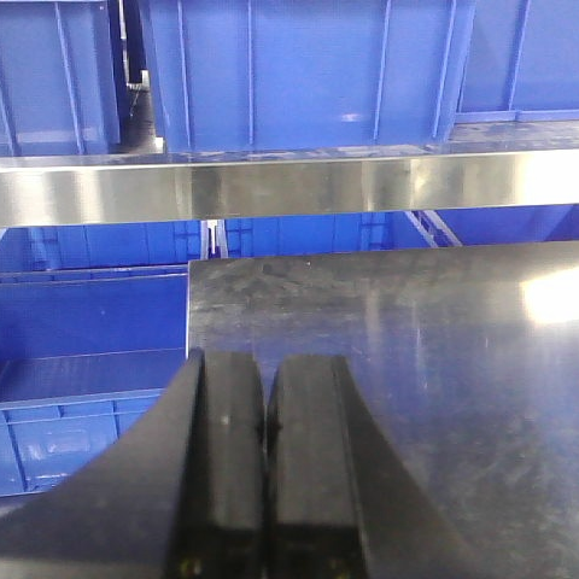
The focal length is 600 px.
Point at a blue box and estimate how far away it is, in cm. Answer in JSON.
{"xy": [255, 75], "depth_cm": 60.0}
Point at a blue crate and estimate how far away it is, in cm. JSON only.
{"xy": [31, 376], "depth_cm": 112.5}
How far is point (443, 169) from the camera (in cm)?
59.4
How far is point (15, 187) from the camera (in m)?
0.57
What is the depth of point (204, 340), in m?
0.49
